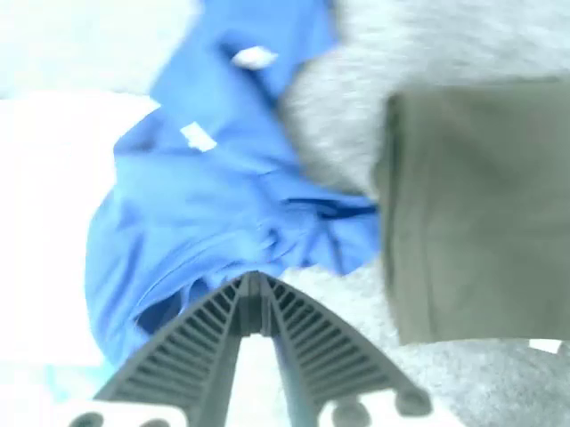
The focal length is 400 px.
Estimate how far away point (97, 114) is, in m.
0.280
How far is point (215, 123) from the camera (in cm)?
22.8
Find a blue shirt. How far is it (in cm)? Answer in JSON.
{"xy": [223, 178], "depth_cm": 24.4}
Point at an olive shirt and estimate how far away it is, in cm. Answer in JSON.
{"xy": [481, 205], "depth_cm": 25.6}
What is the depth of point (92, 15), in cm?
29.4
